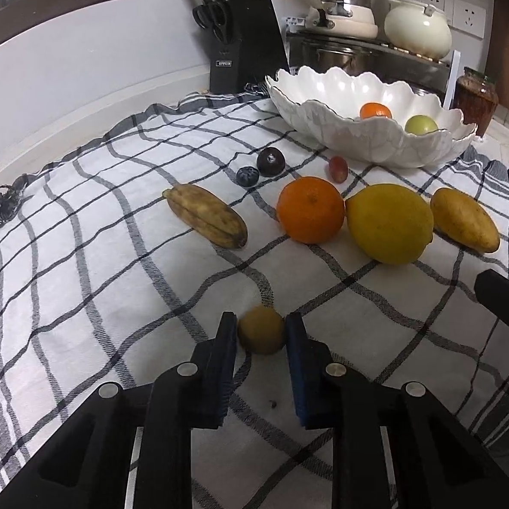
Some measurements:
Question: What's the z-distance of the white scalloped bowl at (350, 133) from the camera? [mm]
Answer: I'd estimate 221 mm.

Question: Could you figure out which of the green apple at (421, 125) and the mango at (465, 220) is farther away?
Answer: The green apple is the more distant one.

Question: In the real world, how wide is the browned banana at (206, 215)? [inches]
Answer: About 1.2 in, judging by the image.

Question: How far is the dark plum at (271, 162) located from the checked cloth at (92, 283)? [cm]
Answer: About 18.9 cm.

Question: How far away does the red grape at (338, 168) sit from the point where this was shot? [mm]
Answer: Looks like 240 mm.

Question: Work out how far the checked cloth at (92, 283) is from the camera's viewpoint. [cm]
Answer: The depth is 17.0 cm.

